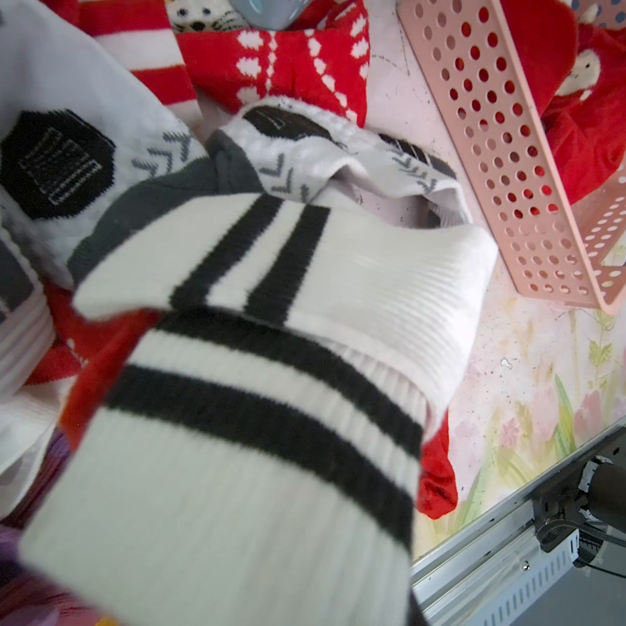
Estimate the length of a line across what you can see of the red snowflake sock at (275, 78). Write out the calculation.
True size ≈ 10.7 cm
Opposite edges: (207, 92), (368, 61)
Apparent size = sqrt((368 - 207)^2 + (92 - 61)^2) = 164 px
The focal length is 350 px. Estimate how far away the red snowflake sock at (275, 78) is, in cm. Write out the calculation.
Depth = focal length * true size / apparent size = 350 * 10.7 / 164 = 22.8 cm
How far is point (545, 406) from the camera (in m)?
0.394
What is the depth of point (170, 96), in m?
0.178
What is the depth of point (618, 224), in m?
0.368
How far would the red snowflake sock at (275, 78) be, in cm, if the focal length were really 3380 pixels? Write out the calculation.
Depth = focal length * true size / apparent size = 3380 * 10.7 / 164 = 220.5 cm
